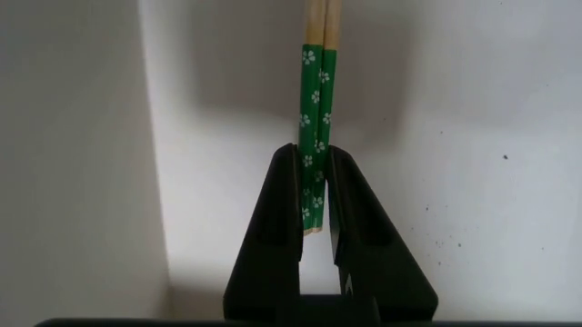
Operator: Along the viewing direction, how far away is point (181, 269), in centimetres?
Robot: Around 18.7 cm.
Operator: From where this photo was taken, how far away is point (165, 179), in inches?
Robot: Approximately 6.4 in.
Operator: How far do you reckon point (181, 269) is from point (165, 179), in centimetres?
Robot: Estimated: 6.3 cm.
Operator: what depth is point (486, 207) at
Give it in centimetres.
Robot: I'd estimate 15.7 cm.
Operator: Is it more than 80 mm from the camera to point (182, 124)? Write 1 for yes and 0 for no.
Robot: 1
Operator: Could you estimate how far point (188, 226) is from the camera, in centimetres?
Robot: The depth is 17.3 cm.
